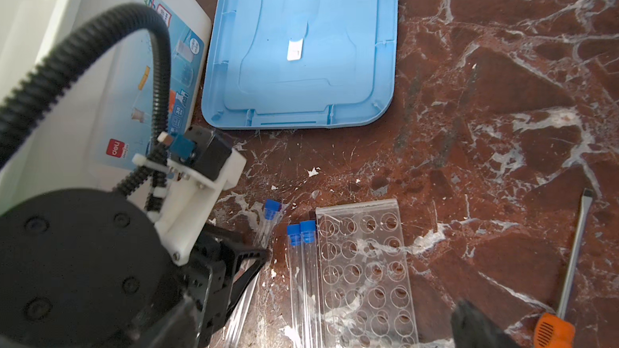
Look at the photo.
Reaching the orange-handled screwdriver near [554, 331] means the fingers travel 0.173 m right, 0.106 m down and 0.058 m forward.
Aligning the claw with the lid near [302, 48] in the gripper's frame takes 0.018 m left and 0.051 m up.
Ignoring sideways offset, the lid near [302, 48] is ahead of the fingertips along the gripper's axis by 0.296 m.
